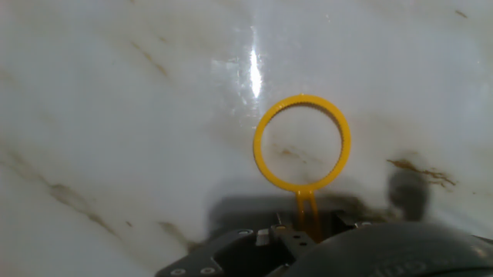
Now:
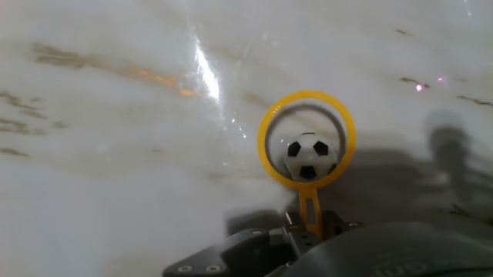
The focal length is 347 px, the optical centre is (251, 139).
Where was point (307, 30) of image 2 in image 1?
out of view
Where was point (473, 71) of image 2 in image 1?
out of view
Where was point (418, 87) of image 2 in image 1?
out of view
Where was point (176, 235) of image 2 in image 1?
[446, 111]
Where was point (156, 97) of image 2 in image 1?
out of view
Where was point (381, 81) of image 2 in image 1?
out of view
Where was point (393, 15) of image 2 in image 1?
out of view
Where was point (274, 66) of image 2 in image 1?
out of view
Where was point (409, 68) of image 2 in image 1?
out of view
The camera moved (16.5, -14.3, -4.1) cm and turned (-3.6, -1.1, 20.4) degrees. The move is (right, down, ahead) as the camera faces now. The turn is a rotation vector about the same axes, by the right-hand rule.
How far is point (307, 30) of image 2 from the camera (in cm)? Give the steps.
Match in image 1: out of view, so can't triangulate
Estimated depth ≈ 25.0 cm
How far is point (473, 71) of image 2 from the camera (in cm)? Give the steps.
Match in image 1: out of view, so can't triangulate
Estimated depth ≈ 25.3 cm
